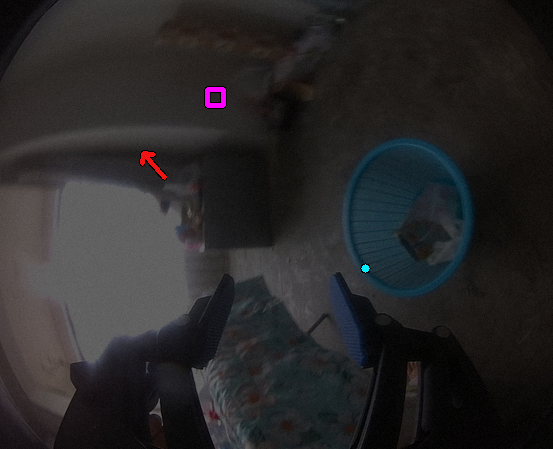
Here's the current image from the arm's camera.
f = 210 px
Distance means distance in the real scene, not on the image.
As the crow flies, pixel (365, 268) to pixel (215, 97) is 119.4 cm.
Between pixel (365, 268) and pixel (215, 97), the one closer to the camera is pixel (365, 268).
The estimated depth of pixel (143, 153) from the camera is 116.1 cm.
